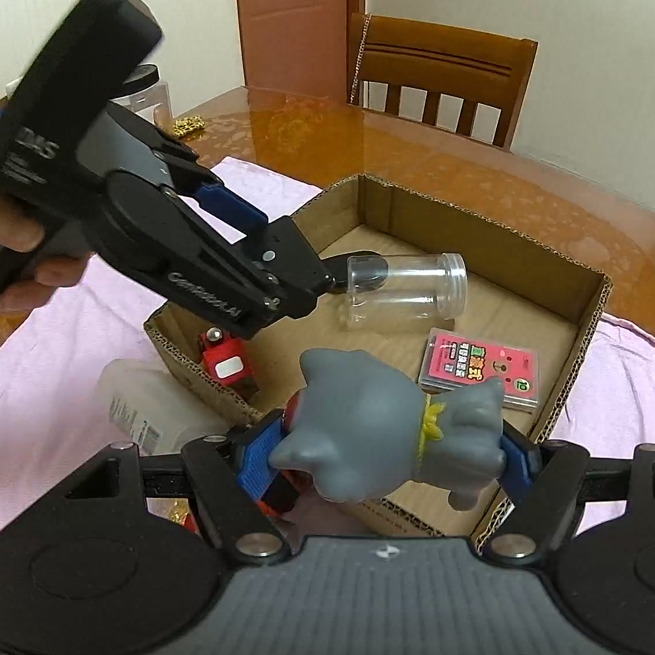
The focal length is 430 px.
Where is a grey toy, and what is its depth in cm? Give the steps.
Pixel: (365, 431)
Edges: (291, 414), (505, 457)
Size in pixels = √((505 - 291)² + (457 - 414)²) = 218 px
Physical size ≈ 6.3 cm
Depth = focal length · physical size / size in pixels = 430 · 6.3 / 218 = 12.4 cm
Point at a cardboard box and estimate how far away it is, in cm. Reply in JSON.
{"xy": [532, 296], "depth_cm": 36.7}
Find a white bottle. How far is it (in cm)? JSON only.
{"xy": [153, 410], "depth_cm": 23.3}
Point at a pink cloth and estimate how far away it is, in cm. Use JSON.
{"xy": [637, 389], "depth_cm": 31.9}
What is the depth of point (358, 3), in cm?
174.3
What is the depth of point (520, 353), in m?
0.32
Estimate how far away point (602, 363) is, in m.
0.34
